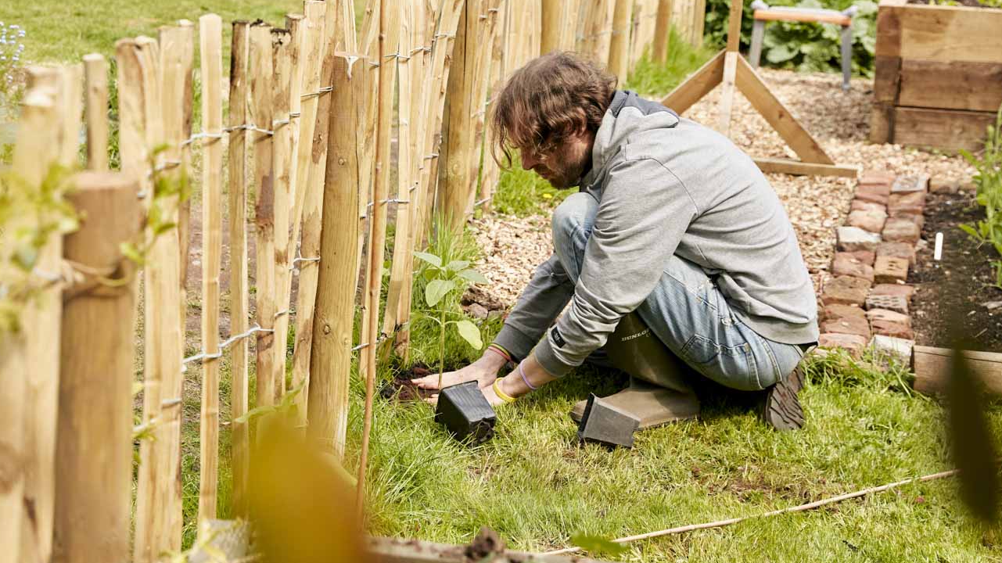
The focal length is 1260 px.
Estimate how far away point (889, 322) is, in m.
3.875
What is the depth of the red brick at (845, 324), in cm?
390.6
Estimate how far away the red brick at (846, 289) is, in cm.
417.2
